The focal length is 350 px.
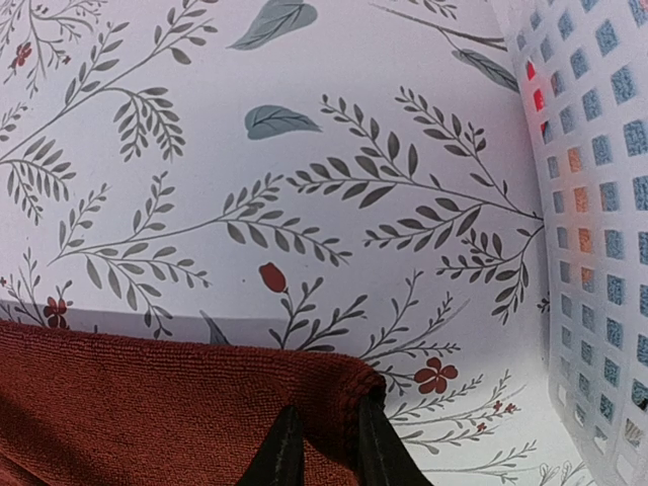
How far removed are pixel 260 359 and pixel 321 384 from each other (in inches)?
0.76

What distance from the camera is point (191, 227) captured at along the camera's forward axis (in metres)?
0.101

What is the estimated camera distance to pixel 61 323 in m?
0.099

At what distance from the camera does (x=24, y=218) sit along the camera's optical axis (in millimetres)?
97

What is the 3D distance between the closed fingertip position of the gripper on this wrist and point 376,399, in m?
0.016

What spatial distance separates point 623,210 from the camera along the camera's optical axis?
0.060 meters

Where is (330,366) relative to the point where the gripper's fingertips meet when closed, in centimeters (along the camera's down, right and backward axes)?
(-1.5, 0.0, -0.5)

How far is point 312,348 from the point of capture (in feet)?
0.342

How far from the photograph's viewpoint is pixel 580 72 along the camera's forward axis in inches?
2.53

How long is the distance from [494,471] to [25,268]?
20.4 cm

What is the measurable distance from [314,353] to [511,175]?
90 mm

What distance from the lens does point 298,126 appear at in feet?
0.337

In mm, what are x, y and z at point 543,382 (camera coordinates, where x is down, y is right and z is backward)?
(56, 86, -110)

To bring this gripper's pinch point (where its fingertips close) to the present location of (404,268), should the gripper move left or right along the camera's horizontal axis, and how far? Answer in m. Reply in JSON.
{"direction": "right", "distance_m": 0.023}

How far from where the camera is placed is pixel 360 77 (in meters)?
0.104

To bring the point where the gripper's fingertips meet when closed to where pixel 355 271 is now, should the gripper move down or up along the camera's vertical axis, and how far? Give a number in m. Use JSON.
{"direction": "up", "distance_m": 0.043}

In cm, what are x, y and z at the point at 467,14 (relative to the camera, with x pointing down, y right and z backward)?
(-8.7, 5.4, -10.5)

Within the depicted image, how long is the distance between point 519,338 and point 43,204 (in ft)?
0.598

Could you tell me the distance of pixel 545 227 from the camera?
0.353 feet

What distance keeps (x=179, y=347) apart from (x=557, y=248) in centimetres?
12.8

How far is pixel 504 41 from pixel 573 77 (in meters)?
0.051

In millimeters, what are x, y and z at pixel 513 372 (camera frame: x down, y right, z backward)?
(49, 70, -109)
